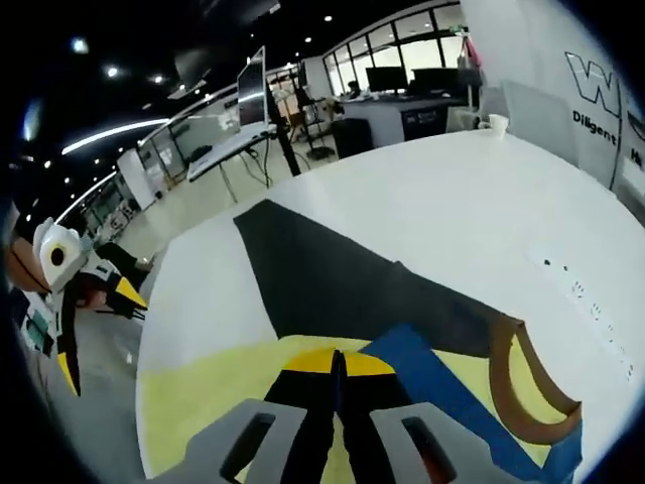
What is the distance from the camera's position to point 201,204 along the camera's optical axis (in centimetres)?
299.4

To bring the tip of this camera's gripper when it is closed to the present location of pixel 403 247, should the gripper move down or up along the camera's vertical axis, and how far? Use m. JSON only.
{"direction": "up", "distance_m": 0.062}

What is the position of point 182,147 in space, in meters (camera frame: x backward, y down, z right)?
(-4.041, -2.767, -3.980)

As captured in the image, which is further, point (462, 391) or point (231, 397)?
point (231, 397)

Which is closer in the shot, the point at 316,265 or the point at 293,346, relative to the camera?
the point at 293,346

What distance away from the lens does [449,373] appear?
129 millimetres

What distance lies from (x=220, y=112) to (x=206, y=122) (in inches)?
17.64

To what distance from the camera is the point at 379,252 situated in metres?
0.246

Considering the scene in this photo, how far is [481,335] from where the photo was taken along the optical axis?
142mm

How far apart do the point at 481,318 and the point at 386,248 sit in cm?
13.5

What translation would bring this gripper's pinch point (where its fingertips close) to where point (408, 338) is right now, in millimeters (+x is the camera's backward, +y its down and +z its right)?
(-33, 16, 50)

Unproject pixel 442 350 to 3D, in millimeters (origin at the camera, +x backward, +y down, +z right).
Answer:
(-145, 79, 88)

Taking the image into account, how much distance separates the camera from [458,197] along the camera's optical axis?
0.289 metres

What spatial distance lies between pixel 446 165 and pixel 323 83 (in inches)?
224.32

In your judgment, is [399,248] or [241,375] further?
[399,248]

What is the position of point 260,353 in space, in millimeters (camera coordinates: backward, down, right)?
(-183, 98, -72)

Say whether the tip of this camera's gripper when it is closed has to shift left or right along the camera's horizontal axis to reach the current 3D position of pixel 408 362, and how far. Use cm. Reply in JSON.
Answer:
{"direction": "right", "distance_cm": 4.7}

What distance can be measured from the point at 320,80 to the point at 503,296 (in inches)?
236.78

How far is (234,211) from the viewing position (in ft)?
1.460

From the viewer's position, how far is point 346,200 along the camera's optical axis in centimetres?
35.1

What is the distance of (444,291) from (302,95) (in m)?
2.998

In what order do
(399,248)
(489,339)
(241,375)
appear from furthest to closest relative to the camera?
(399,248)
(241,375)
(489,339)

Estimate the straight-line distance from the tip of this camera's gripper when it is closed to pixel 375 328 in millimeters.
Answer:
56

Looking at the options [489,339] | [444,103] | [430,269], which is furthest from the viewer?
[444,103]

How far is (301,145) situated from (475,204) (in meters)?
3.995

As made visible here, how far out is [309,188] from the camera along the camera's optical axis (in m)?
0.422

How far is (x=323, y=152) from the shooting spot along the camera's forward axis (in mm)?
2979
